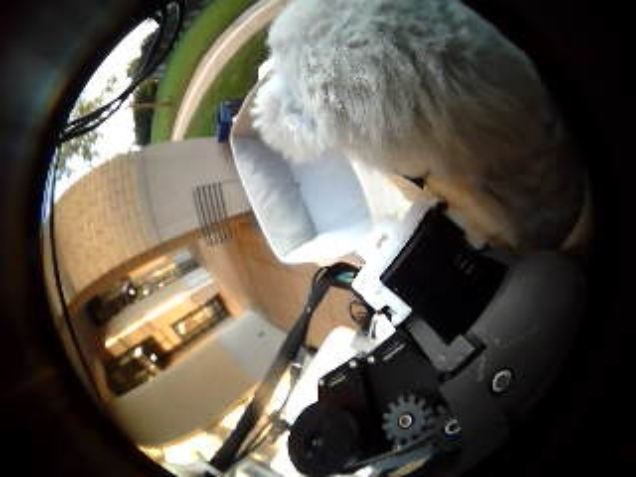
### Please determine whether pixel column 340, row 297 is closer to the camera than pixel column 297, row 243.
No

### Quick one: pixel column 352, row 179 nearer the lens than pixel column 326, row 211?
Yes

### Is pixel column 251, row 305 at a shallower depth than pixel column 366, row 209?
No

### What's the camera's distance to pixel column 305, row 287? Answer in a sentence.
In camera coordinates, pixel column 305, row 287 has a depth of 188.2 cm.

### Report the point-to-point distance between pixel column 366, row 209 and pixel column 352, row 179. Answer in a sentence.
The vector from pixel column 366, row 209 to pixel column 352, row 179 has a length of 7.3 cm.

